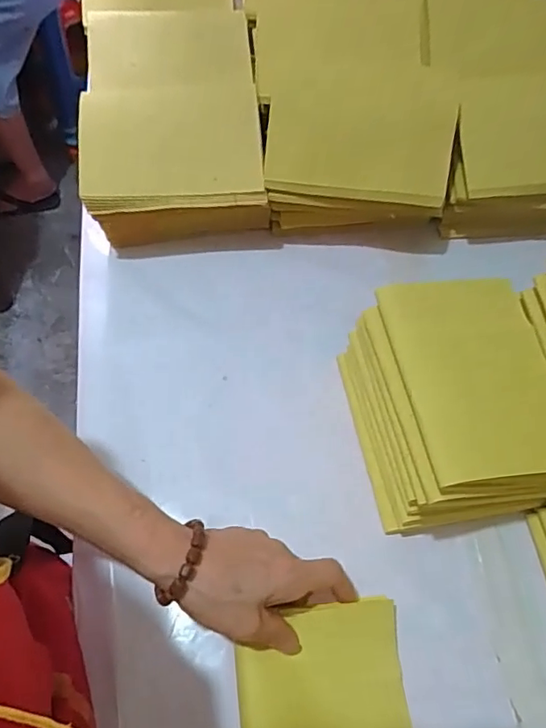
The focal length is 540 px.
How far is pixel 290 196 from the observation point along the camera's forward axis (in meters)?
0.508

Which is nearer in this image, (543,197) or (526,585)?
(526,585)

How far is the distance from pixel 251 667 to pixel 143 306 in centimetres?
32.4

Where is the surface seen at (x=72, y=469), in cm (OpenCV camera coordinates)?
(-11.8, 6.2, 31.3)

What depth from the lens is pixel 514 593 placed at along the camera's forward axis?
39.7 cm

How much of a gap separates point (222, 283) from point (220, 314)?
34mm

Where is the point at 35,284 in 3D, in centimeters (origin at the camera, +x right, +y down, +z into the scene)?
(-71.2, -23.5, 163.7)

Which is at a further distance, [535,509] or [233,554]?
[535,509]

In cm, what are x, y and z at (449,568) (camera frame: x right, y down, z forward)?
(13.3, 15.5, 40.4)

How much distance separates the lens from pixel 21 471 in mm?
300

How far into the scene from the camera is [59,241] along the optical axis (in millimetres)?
1679

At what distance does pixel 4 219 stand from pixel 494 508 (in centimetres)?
183.4

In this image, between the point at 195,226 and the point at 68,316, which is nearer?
the point at 195,226

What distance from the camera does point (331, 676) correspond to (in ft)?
1.161

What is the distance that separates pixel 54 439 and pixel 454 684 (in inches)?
12.37

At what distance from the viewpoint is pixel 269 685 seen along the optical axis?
34.4 cm

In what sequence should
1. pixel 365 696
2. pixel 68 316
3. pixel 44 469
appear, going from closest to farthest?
1. pixel 44 469
2. pixel 365 696
3. pixel 68 316

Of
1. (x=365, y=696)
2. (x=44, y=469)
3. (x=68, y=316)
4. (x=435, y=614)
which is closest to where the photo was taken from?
(x=44, y=469)

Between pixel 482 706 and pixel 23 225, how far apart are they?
190.8cm

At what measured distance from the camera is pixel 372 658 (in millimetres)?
361

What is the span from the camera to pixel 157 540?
12.00 inches

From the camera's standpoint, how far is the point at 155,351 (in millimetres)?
495

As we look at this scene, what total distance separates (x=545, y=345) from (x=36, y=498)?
0.366m
